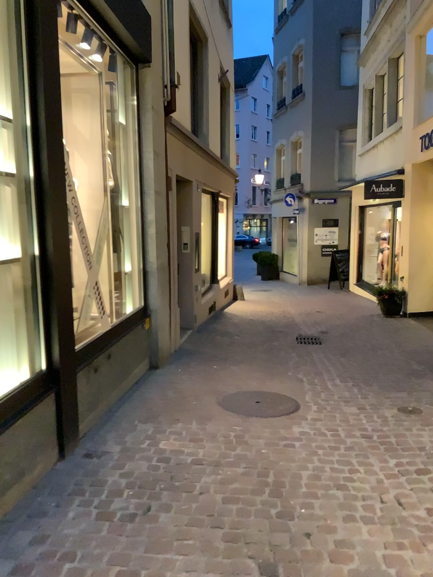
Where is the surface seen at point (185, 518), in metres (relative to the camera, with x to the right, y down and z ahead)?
(-0.15, 1.16, 2.35)

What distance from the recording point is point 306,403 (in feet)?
13.5

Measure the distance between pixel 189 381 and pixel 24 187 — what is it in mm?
2667

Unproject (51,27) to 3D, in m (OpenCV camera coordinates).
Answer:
(-0.95, -1.49, 2.79)

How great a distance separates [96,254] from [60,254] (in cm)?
84

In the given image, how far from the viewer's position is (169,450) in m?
3.10

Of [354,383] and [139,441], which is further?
[354,383]

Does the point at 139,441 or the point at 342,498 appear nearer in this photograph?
the point at 342,498

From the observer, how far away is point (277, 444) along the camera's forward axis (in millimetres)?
3246

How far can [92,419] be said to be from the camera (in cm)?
355

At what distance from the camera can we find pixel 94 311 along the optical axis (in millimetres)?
3781

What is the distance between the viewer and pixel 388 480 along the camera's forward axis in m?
2.76

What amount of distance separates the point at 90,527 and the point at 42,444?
700 mm

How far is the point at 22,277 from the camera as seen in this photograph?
2848 millimetres

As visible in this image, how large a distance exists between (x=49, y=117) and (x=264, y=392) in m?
2.92

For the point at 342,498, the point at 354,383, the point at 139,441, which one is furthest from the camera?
the point at 354,383

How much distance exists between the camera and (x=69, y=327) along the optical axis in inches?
121

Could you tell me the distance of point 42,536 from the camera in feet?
7.15

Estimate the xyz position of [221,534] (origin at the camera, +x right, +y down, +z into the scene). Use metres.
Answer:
(0.03, 1.17, 2.23)

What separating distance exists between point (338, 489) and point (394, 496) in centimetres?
30

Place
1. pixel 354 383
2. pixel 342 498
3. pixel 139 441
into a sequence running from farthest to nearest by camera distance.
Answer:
pixel 354 383, pixel 139 441, pixel 342 498

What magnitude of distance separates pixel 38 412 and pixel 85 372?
694mm
